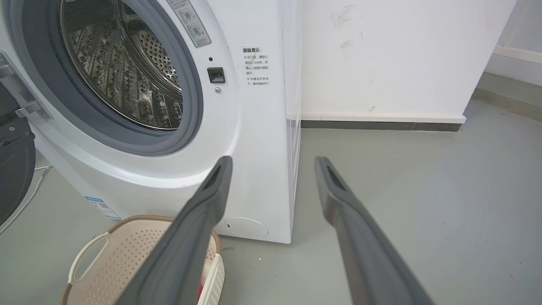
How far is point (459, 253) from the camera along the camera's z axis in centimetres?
51.4

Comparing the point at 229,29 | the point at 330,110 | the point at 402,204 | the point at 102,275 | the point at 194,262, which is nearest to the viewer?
the point at 194,262

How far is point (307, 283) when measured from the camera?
19.85 inches

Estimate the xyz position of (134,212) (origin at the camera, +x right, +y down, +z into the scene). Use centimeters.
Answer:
(-39.2, 18.1, 59.2)

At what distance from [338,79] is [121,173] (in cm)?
79.6

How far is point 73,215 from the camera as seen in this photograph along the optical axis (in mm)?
720

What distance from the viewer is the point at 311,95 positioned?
904 millimetres

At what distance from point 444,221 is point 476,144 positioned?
0.460m

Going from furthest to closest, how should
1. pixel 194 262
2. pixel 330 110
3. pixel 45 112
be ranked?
1. pixel 330 110
2. pixel 45 112
3. pixel 194 262

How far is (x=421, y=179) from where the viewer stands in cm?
71.0

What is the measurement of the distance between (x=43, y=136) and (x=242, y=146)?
467 mm

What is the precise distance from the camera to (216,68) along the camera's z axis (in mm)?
288

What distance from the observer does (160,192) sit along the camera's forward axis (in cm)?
49.2

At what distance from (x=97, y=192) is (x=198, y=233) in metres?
0.668

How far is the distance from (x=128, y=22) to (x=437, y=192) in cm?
113.9

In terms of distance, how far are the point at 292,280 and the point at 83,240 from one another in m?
0.663

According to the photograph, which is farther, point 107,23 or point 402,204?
point 402,204

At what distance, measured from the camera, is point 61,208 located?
2.465 ft

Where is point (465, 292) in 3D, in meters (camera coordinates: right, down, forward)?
(0.449, 0.330, 0.446)

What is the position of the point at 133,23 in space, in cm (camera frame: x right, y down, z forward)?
(-44.3, -41.0, 66.1)

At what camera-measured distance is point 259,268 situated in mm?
543

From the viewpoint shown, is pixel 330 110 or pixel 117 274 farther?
pixel 330 110

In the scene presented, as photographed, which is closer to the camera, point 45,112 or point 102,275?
point 45,112
